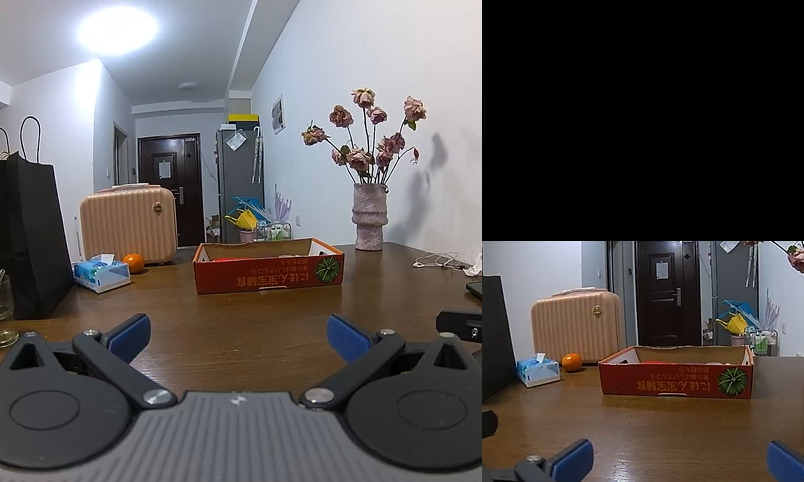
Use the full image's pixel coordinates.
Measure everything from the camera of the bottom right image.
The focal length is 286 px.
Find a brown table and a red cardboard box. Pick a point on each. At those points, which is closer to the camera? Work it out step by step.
Brown table: pixel (680, 429), depth ≈ 44.8 cm
Red cardboard box: pixel (676, 383), depth ≈ 58.1 cm
Depths: 44.8 < 58.1
Closer: brown table
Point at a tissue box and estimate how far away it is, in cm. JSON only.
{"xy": [539, 371], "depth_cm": 70.0}
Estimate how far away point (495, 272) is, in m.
2.935
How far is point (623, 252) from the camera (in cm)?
445.0
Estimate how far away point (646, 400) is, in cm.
57.9
